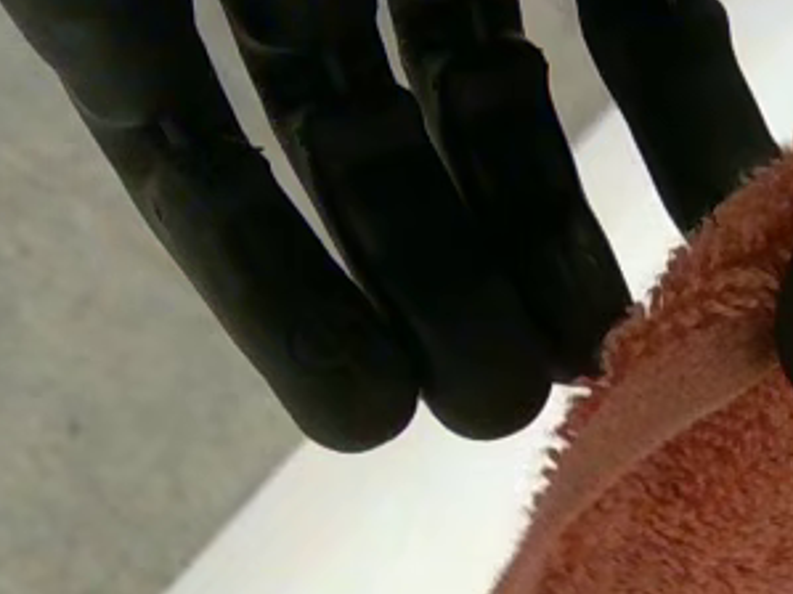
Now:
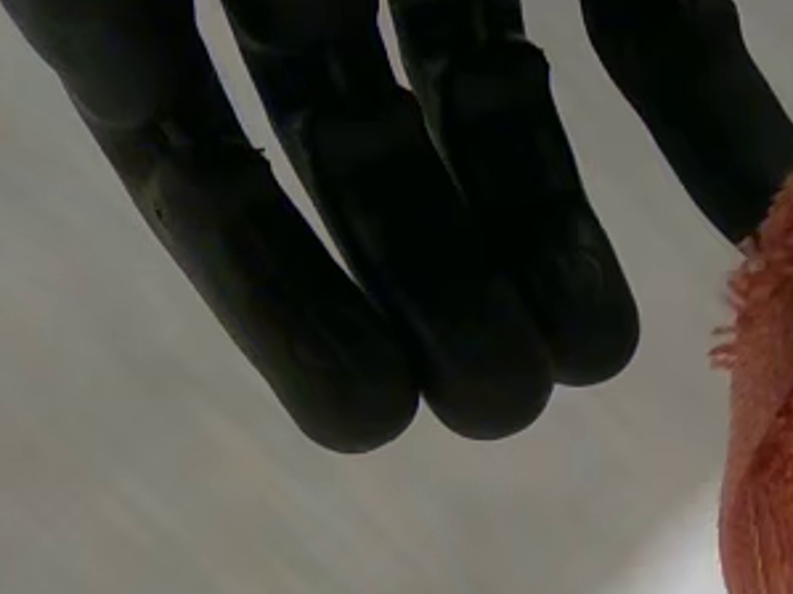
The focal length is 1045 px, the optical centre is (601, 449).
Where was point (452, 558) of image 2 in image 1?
[51, 458]
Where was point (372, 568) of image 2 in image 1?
out of view
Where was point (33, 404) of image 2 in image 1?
out of view
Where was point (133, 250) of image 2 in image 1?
out of view
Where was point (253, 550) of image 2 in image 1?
out of view
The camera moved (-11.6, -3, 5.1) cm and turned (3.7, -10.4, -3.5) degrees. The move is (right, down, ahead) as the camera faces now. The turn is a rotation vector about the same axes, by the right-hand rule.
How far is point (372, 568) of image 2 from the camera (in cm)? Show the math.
Same point in image 1: out of view, so can't triangulate
Estimated depth ≈ 54.6 cm
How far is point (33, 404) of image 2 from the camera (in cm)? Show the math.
Same point in image 1: out of view, so can't triangulate
Estimated depth ≈ 48.2 cm
